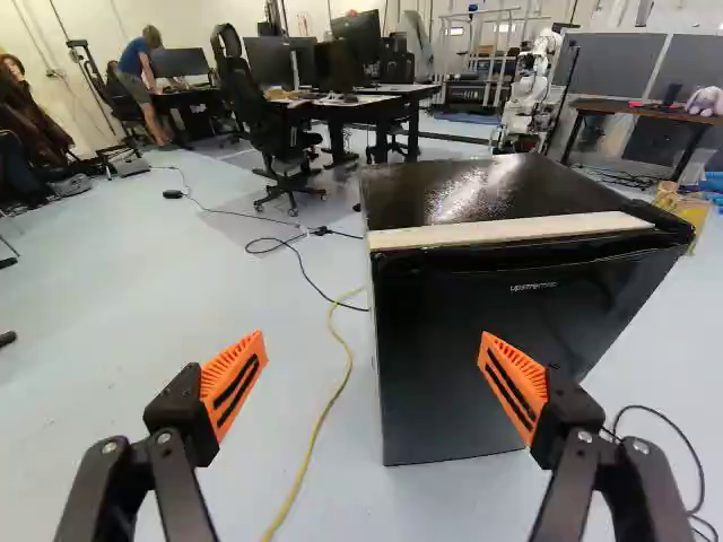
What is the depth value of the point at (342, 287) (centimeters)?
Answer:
153.6 centimeters
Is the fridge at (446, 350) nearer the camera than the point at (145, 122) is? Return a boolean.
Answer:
true
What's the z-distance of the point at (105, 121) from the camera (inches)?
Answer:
167.0 inches
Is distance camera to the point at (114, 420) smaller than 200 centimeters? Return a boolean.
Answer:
true
